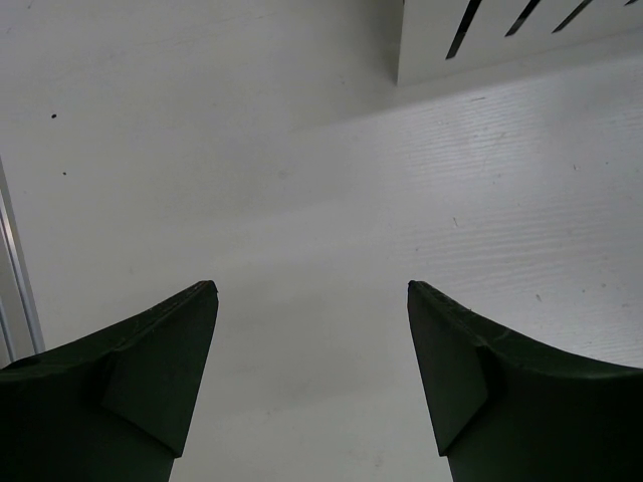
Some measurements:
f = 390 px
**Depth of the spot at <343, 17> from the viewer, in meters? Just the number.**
0.285

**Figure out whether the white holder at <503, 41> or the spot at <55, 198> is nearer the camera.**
white holder at <503, 41>

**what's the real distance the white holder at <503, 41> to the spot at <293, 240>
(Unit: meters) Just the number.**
0.190

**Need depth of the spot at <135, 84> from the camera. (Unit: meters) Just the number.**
0.315

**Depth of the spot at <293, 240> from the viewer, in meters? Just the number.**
0.307

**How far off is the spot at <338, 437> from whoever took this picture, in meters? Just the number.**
0.317

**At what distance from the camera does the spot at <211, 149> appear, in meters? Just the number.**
0.310

